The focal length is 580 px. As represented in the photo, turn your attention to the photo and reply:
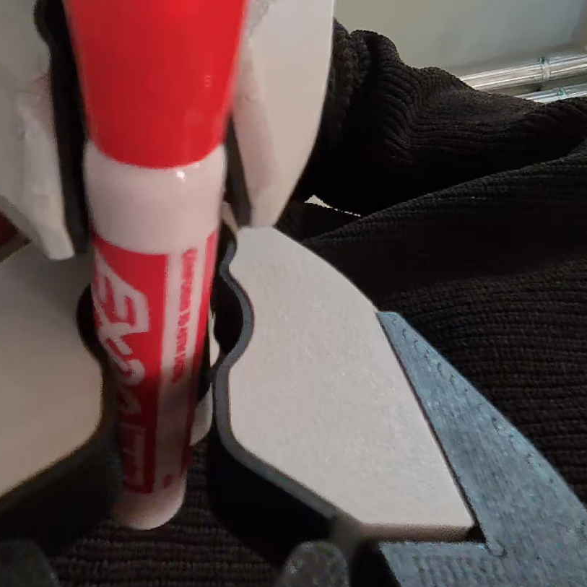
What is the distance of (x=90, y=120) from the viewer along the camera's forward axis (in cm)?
5.9

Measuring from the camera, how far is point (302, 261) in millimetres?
108

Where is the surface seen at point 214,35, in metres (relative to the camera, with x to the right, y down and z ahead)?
(-0.008, -0.024, 0.052)

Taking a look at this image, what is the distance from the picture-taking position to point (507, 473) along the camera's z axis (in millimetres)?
78

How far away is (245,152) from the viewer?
0.232 ft

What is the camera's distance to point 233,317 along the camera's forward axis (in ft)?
0.332

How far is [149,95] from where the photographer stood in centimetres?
5.3

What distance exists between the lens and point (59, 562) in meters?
0.192

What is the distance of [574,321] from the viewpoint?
0.932ft

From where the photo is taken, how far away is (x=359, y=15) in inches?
120.05

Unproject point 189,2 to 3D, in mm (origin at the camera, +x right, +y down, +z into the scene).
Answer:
(-9, -26, 48)
